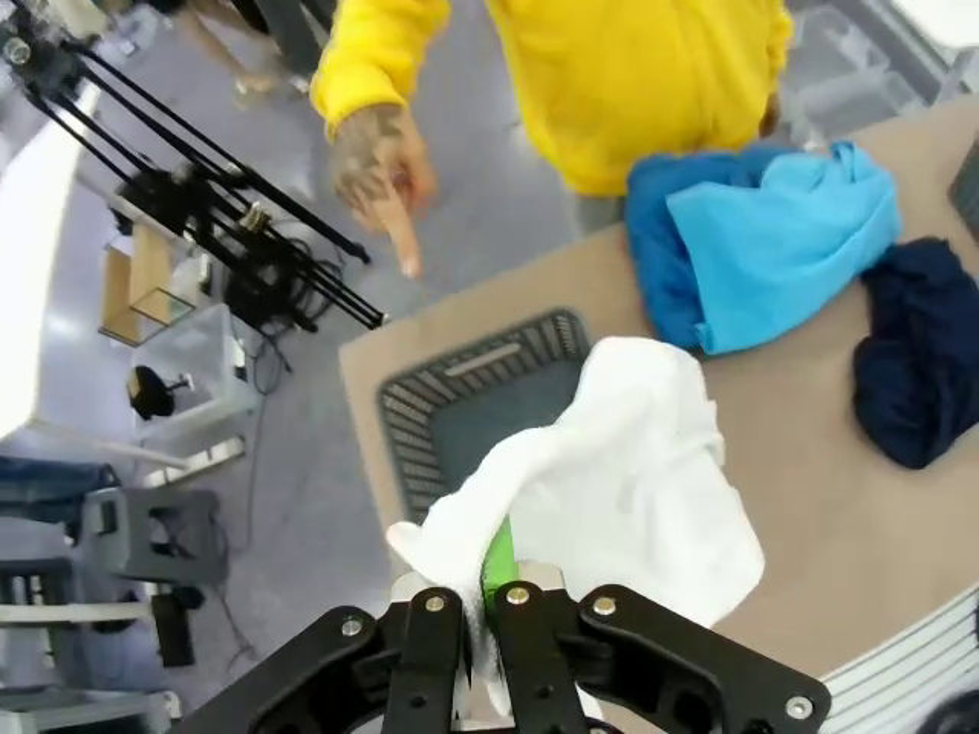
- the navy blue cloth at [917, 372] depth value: 47.5 cm.
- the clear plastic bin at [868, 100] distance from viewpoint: 144.2 cm.
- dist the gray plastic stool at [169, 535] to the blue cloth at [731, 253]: 207.6 cm.
